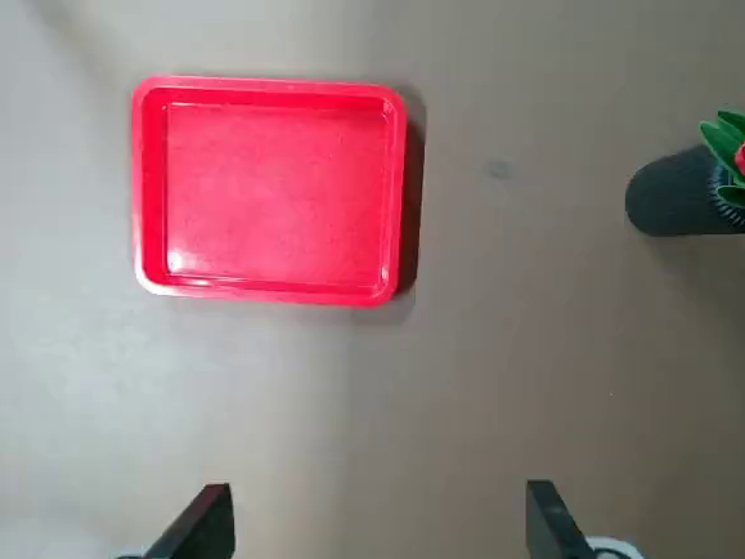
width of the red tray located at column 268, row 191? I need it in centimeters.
35.4 cm
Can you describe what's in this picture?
An empty red tray sits on a plain greyish-beige surface, with a dark pot holding green leaves and a bit of red at the right edge and two dark gripper fingers at the bottom.
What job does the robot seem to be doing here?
Unclear; perhaps putting something in the tray
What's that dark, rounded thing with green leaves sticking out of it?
A potted plant, possibly artificial
